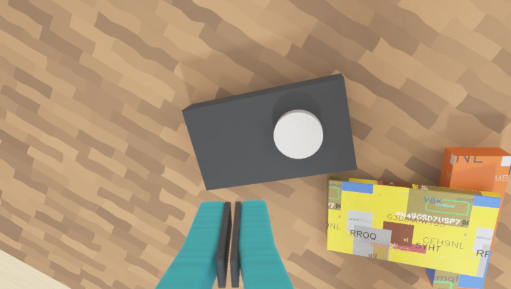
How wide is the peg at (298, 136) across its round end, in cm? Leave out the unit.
3.4
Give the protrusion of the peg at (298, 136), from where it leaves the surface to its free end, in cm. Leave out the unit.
0.8
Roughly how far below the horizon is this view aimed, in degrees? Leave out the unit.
68
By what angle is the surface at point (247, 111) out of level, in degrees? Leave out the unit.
0
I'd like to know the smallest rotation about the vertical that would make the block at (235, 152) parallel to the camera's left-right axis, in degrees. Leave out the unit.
13
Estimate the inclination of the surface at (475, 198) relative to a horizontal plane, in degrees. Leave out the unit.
11
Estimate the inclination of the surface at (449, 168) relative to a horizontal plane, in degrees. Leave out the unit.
88
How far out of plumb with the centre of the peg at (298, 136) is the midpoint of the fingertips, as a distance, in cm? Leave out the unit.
2.2
